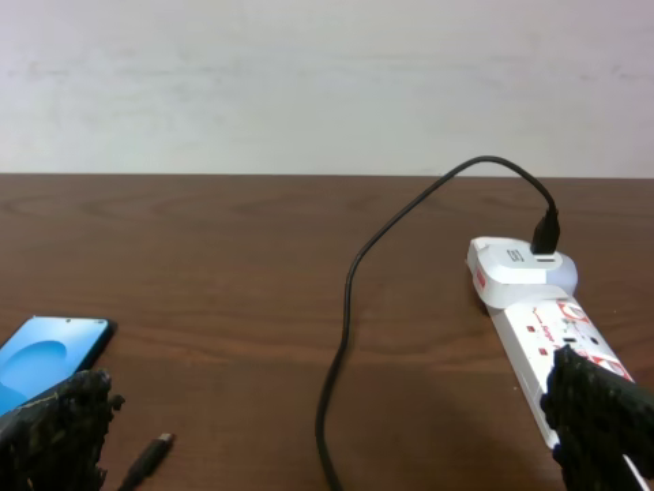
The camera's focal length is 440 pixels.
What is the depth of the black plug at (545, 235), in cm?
33.0
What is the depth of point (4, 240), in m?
0.48
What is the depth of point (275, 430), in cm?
27.3
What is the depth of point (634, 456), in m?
0.07
